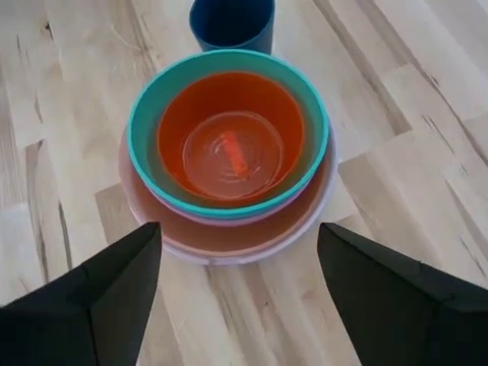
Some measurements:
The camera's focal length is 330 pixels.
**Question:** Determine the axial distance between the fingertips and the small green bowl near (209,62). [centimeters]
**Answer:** Roughly 20.4 cm.

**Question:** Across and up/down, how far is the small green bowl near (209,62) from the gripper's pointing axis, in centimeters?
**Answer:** The sideways and vertical offset from the gripper's axis to the small green bowl near (209,62) is 1.1 cm to the left and 5.4 cm up.

